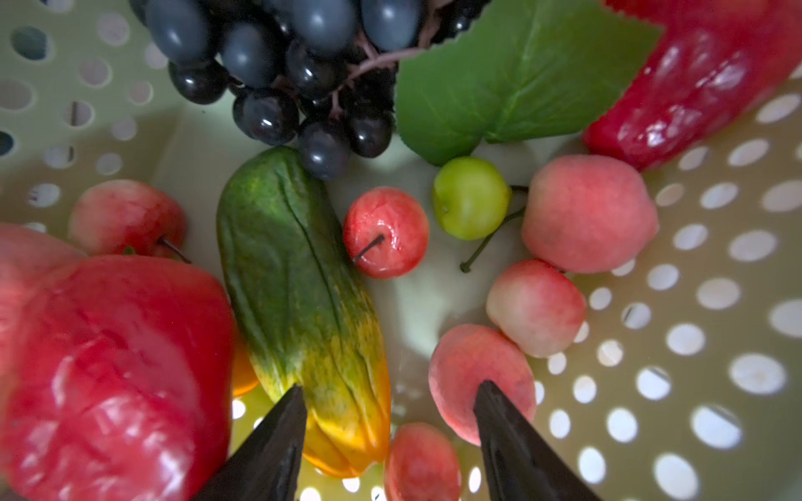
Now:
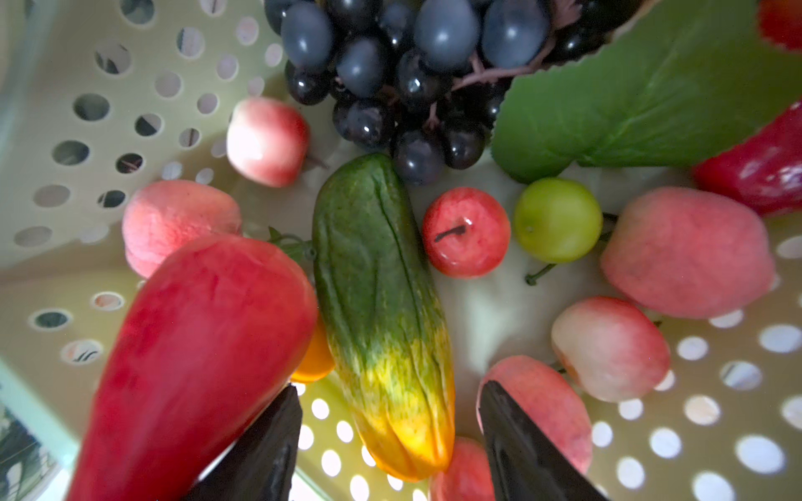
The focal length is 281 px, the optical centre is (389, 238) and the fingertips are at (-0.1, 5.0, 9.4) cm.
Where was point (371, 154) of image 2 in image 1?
[274, 148]
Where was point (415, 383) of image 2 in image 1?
[338, 381]
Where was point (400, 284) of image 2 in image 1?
[314, 282]
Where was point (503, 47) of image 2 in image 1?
[383, 28]
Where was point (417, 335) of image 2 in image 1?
[336, 332]
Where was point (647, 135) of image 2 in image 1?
[536, 106]
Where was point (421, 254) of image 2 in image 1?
[341, 251]
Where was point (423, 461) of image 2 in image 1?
[357, 454]
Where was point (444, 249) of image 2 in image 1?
[369, 259]
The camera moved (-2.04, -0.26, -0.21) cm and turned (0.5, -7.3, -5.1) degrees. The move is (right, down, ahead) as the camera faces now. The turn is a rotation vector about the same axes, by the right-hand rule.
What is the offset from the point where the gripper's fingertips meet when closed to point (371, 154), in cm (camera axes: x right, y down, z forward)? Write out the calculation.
Same point in image 1: (274, 148)
Lens distortion: small
Without the rotation = (274, 148) rotated by (-0.5, 7.3, 5.1) degrees = (322, 146)
Disparity in x = 322 - 371 = -49 px
Pixels from centre = 322 - 389 = -67 px
Depth = (focal length × move right - pixels from centre × move ahead) / disparity = (281 × (-2.04) - (-67) × (-0.21)) / (-49) = (-573.24 - 14.07) / (-49) = -587.31 / (-49) = 12.0 cm
Right of the camera ≈ -0.8 cm
Down from the camera ≈ -3.4 cm
Offset = (right, down, depth) - fingertips = (-0.8, -3.4, 12.0) - (-0.1, 5.0, 9.4) = (-0.7, -8.4, 2.6) cm
Between the fingers? no
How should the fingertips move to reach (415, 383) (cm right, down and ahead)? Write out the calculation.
Same point in image 1: (338, 381)
Lens distortion: small
Without the rotation = (338, 381) rotated by (-0.5, 7.3, 5.1) degrees = (362, 378)
Disparity in x = 362 - 415 = -53 px
Pixels from centre = 362 - 389 = -27 px
Depth = (focal length × move right - pixels from centre × move ahead) / disparity = (281 × (-2.04) - (-27) × (-0.21)) / (-53) = (-573.24 - 5.67) / (-53) = -578.91 / (-53) = 10.9 cm
Right of the camera ≈ 1.0 cm
Down from the camera ≈ 5.3 cm
Offset = (right, down, depth) - fingertips = (1.0, 5.3, 10.9) - (-0.1, 5.0, 9.4) = (1.1, 0.3, 1.5) cm
Between the fingers? maybe
